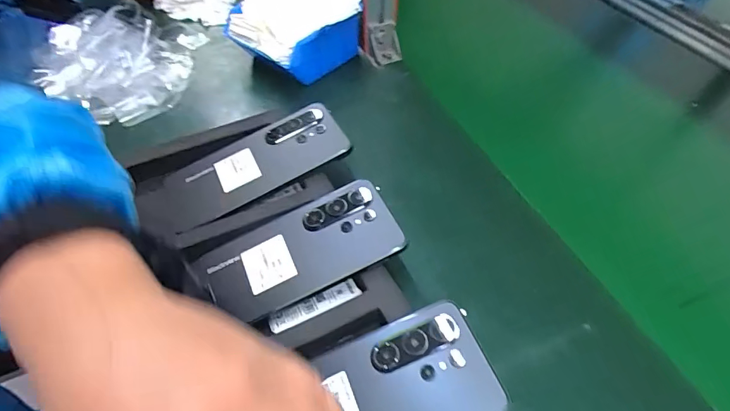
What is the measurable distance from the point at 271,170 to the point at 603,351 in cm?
30.4

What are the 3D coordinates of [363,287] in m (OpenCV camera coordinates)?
(-0.001, 0.061, 0.318)

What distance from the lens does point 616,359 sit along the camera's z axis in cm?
30.1

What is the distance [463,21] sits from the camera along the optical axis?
1.018 m

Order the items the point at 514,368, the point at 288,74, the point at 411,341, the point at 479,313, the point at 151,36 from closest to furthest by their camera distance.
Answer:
the point at 411,341 < the point at 514,368 < the point at 479,313 < the point at 288,74 < the point at 151,36

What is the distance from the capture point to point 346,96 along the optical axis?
0.516 m

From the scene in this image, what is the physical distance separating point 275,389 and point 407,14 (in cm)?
103.4

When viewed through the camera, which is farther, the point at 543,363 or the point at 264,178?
the point at 264,178

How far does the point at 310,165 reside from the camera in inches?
15.05

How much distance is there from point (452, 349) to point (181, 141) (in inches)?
12.92

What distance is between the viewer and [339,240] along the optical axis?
33.5 centimetres

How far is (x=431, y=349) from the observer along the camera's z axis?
269 millimetres

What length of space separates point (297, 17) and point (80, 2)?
371 mm

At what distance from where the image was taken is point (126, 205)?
21.4cm

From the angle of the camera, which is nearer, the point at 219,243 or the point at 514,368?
the point at 514,368

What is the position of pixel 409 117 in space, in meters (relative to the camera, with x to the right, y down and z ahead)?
(0.050, -0.099, 0.481)

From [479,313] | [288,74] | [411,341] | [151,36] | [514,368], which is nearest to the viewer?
[411,341]

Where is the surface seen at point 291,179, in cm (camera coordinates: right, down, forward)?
(-6.5, -2.3, 38.3)

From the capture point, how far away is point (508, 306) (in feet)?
1.120

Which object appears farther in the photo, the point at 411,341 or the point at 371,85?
the point at 371,85

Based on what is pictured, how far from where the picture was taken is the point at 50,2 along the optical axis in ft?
2.041

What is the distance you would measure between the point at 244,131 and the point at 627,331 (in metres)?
0.374
